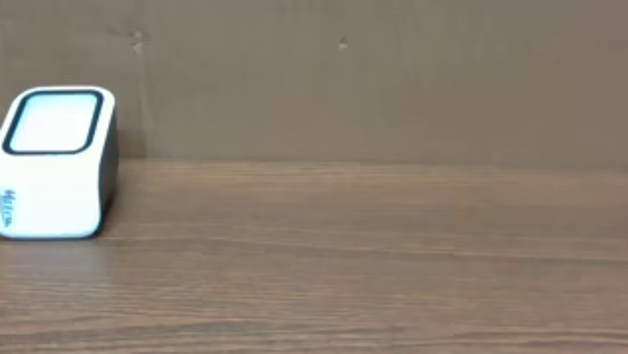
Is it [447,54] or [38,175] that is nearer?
[38,175]

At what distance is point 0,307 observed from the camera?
0.409 m

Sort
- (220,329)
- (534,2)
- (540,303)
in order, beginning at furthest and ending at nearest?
(534,2)
(540,303)
(220,329)

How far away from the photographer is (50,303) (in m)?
0.415

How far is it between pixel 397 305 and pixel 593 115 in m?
0.312

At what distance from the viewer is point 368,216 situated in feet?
1.756

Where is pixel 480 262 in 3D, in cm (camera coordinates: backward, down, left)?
(-47.5, 6.2, -12.0)

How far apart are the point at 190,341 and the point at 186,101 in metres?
0.292

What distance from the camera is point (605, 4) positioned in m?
0.575

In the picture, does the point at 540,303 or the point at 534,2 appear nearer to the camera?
the point at 540,303

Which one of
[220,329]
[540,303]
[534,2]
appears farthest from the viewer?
[534,2]

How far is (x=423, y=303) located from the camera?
42.7 cm

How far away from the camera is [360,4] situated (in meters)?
0.577

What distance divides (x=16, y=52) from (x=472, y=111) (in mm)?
439

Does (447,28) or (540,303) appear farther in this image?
(447,28)

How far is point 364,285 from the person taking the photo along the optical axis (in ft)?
1.459

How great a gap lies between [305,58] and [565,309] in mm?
310

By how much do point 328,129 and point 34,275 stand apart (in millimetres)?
303

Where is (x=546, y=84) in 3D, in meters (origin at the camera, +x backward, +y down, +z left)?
(-0.603, -0.084, -0.209)

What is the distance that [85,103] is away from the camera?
52.8 centimetres

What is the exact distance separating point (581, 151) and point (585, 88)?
6.2 cm

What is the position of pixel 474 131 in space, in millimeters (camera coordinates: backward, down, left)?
(-622, -43, -151)

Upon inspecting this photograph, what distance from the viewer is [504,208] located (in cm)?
55.1
